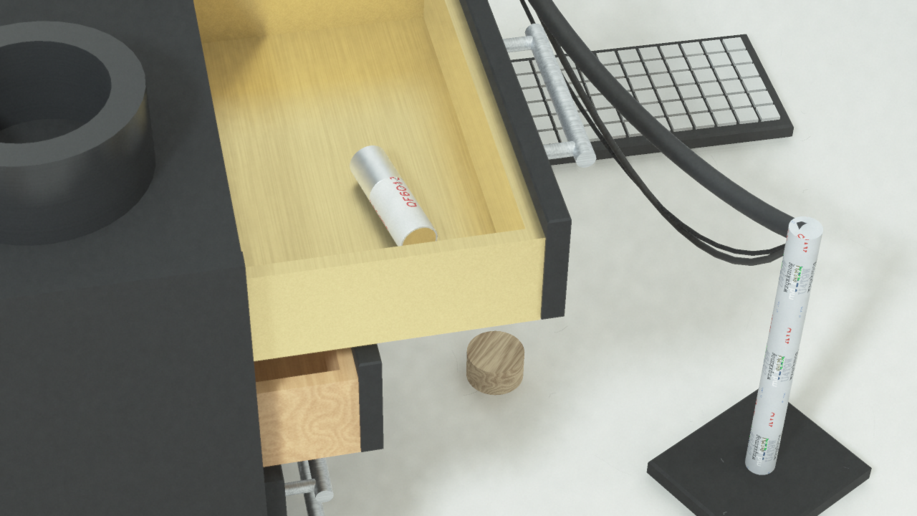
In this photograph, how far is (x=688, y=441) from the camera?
1307mm

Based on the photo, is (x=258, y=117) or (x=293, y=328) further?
(x=258, y=117)

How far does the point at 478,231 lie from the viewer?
98.9 centimetres

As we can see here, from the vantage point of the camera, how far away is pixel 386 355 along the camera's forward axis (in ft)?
4.54

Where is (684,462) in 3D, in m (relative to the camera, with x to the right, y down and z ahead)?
(0.156, 0.141, 1.293)

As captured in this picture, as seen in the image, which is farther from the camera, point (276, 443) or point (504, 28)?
point (504, 28)

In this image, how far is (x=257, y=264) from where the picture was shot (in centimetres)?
96.8

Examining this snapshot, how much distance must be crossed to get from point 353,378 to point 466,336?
45.4cm

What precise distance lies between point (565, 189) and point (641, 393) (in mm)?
227

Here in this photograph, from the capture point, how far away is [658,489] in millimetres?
1294

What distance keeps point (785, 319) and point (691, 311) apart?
9.44 inches

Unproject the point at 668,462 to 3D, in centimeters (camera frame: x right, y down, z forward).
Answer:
(14.5, 14.1, 129.3)

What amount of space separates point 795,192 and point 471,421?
0.36 meters

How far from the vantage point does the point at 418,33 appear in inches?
43.80

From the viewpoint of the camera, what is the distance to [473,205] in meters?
1.00

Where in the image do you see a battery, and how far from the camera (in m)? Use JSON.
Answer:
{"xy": [391, 197], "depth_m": 0.976}

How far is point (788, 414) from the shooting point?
132.6 cm

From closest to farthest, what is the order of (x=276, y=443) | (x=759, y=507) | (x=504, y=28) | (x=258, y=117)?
(x=276, y=443), (x=258, y=117), (x=759, y=507), (x=504, y=28)
